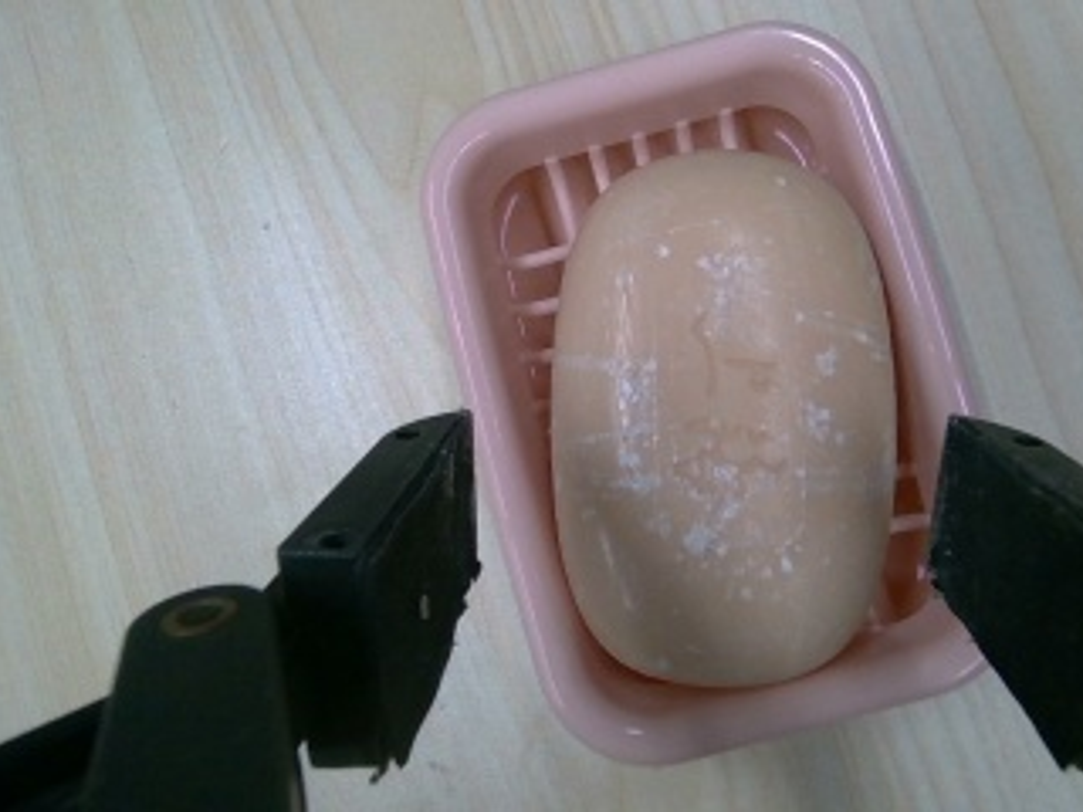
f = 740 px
How long is the beige oval soap bar in reality?
A: 89 mm B: 44 mm C: 182 mm
Answer:
A
How far is the beige oval soap bar from where the picture was taken?
A: 116 mm B: 165 mm
Answer:
A
For a 99 mm opening, is the beige oval soap bar narrow enough?
A: No B: Yes
Answer:
B
distance from camera to the pink soap dish?
A: 136 mm B: 227 mm C: 81 mm D: 380 mm
Answer:
A
Now find how far the pink soap dish at column 759, row 89 is from the beige oval soap bar at column 725, row 407.
A: 63 mm B: 121 mm C: 232 mm
Answer:
A
